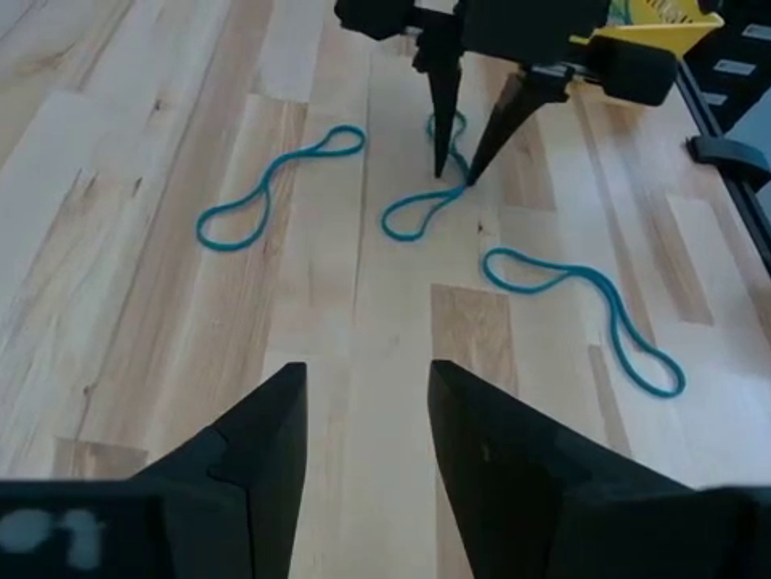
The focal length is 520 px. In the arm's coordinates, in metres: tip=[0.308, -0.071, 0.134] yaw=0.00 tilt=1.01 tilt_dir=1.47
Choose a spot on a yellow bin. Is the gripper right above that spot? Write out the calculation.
Yellow bin: at (660, 31)
Where the gripper would land: (299, 538)
Gap right in the image ≈ 0.260 m
Gap up in the image ≈ 0.349 m
Image right, in the arm's axes = (cos(yaw), sin(yaw)) = (cos(0.00), sin(0.00)) = (1.000, 0.000)
Image up, in the arm's axes = (-sin(yaw), cos(yaw)) = (0.000, 1.000)
Move = gap right × image right + gap up × image up = 0.260 × (1.000, 0.000) + 0.349 × (0.000, 1.000) = (0.260, 0.349) m
Target = tip + move = (0.308, -0.071) + (0.260, 0.349) = (0.568, 0.278) m
Distance to move = √(0.260² + 0.349²) = 0.435 m
Lined up (within 0.02 m)? 0.435 ≥ 0.02, so no
